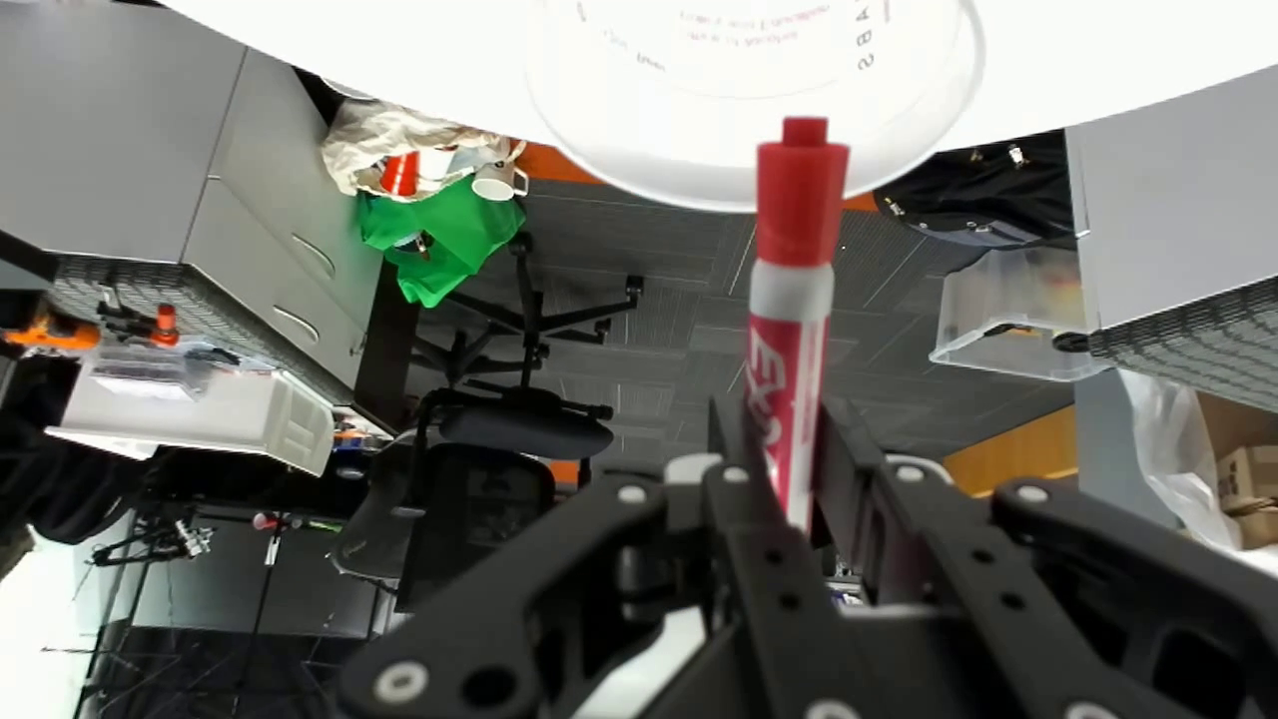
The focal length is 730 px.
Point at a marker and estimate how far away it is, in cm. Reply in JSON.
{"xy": [794, 291], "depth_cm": 14.7}
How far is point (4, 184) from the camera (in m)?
1.133
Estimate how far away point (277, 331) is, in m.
1.442
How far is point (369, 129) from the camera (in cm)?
147.0
